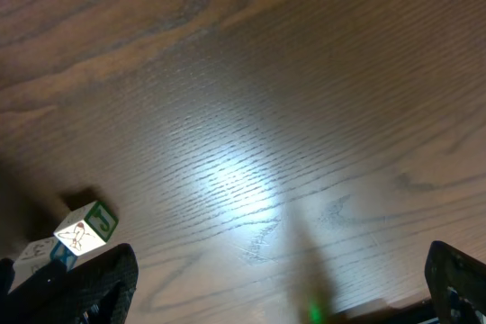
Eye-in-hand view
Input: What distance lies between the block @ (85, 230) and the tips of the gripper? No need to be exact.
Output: 0.22 m
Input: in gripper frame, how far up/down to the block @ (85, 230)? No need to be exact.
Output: down by 0.08 m
